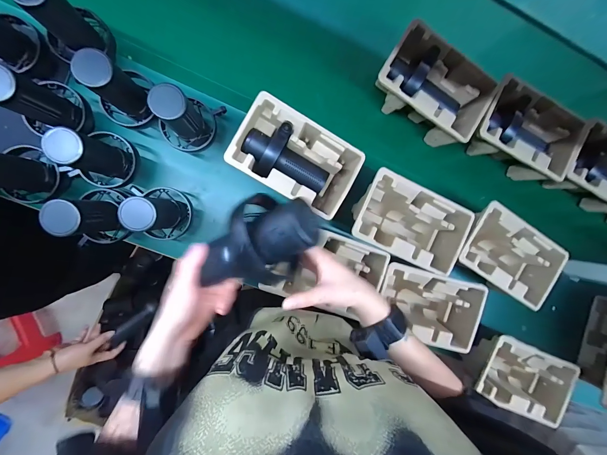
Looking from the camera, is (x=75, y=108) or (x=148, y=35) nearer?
(x=75, y=108)

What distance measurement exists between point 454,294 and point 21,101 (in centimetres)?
82.3

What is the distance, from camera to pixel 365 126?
72.8 centimetres

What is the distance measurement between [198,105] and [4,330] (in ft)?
5.299

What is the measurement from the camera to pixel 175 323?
1.037 ft

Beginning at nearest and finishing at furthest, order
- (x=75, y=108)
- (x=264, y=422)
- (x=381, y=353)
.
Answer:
(x=264, y=422) → (x=381, y=353) → (x=75, y=108)

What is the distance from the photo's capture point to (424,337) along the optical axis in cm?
54.4

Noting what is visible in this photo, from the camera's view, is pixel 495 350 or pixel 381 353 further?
pixel 495 350

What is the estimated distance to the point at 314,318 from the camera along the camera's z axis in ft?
1.303

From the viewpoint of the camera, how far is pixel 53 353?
1.852 ft

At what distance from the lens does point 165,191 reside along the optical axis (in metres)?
0.522

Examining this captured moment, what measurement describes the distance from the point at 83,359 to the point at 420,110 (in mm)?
876

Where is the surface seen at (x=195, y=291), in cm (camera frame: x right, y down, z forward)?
(-13.0, 7.8, 32.5)

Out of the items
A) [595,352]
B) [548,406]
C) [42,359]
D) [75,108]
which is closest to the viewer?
[75,108]

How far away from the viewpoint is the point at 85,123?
47.5 centimetres

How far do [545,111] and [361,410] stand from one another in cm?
70.0

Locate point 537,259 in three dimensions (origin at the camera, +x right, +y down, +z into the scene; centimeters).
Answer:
(50.4, 6.9, 58.1)

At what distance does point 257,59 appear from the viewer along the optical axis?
0.857 metres

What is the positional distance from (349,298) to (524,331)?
64.4 cm

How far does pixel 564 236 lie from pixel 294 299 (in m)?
0.903

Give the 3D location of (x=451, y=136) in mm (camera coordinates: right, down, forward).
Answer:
(308, -188, 558)

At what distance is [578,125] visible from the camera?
1.848ft
